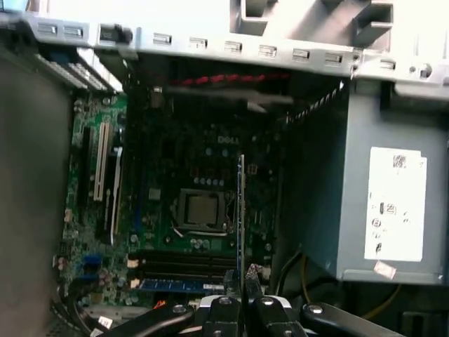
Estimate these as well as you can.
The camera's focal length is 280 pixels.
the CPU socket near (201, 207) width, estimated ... 55 millimeters
